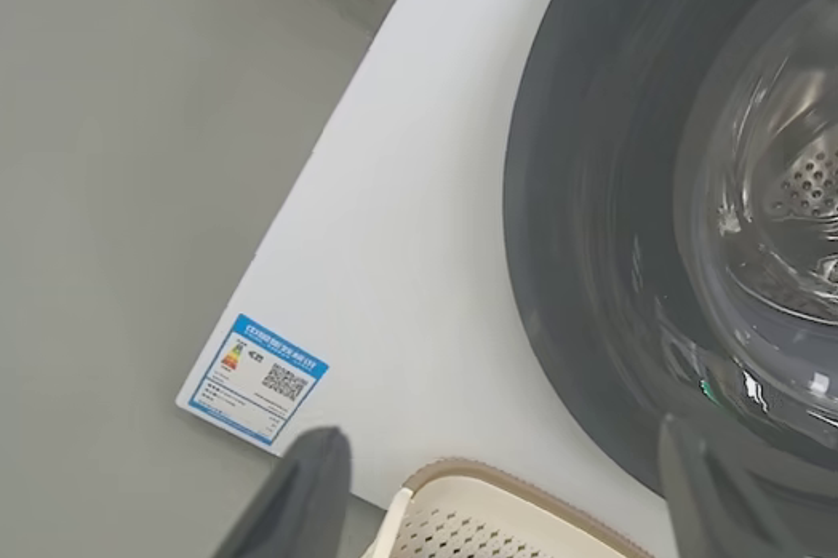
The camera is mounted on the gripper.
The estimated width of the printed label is 0.061 m.
